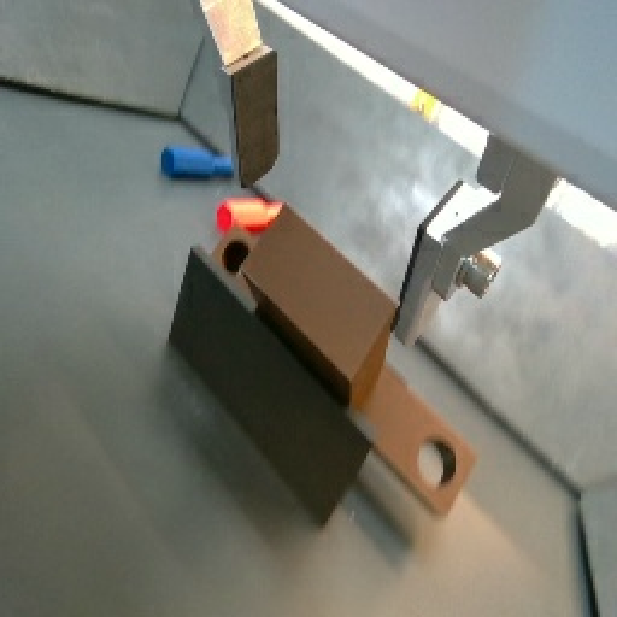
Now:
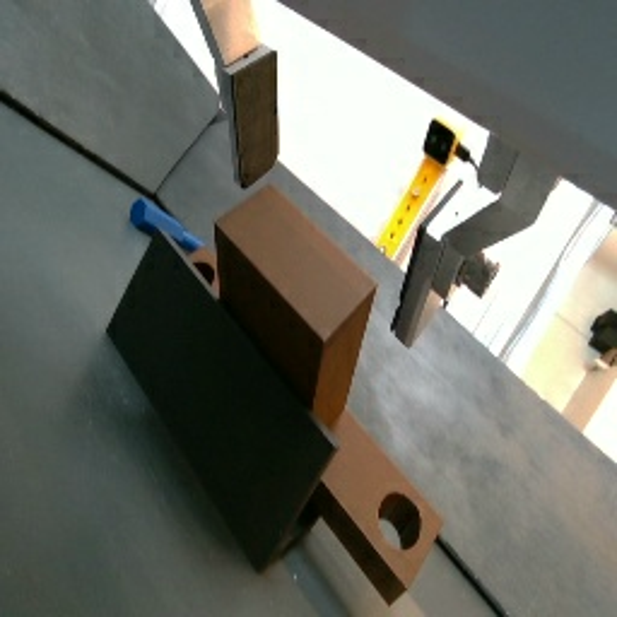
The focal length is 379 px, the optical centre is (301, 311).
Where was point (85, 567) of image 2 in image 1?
[198, 584]
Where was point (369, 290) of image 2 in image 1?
[388, 314]
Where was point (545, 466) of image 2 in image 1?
[603, 315]
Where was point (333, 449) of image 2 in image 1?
[371, 445]
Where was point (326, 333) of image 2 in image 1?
[351, 373]
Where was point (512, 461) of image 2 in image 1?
[565, 318]
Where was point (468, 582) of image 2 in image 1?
[517, 439]
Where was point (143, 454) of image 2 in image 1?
[219, 459]
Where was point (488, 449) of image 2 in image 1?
[539, 311]
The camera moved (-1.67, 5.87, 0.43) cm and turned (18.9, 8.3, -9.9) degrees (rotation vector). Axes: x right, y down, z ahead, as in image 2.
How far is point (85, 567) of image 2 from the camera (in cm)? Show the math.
Match in image 1: (198, 584)
Lens distortion: small, but non-square pixels can throw off triangulation
Estimated depth ≈ 9.9 cm
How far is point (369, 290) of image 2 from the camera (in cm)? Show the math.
Match in image 1: (388, 314)
Lens distortion: small
Corrected for the turn = (388, 314) rotated by (-18.9, -8.3, 9.9) degrees = (322, 453)
Parallax in y = 453 - 290 = 163 px
Pixels from centre = 453 - 311 = 142 px
Depth = (focal length · move down - pixels from centre · move ahead) / parallax = (379 · 5.87 - 142 · 0.43) / 163 = (2224.73 - 61.06) / 163 = 2163.67 / 163 = 13.3 cm
